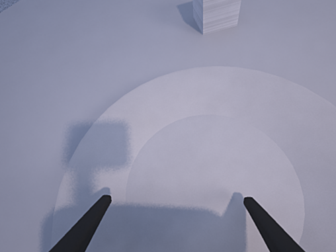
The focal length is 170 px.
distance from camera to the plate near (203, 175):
14.8 centimeters
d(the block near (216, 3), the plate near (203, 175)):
22.0 centimeters
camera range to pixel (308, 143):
14.0 centimeters
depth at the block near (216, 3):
23.0 centimeters
